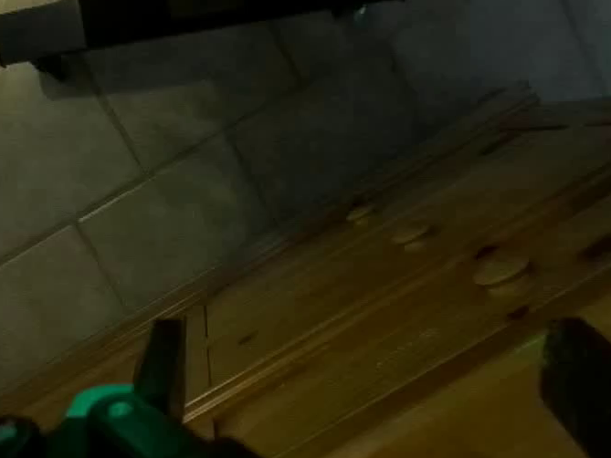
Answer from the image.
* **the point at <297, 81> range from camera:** 106.7 cm
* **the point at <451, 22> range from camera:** 108.4 cm
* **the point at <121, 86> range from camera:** 103.4 cm
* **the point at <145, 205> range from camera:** 106.4 cm
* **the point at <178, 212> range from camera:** 107.1 cm
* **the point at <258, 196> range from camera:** 108.3 cm
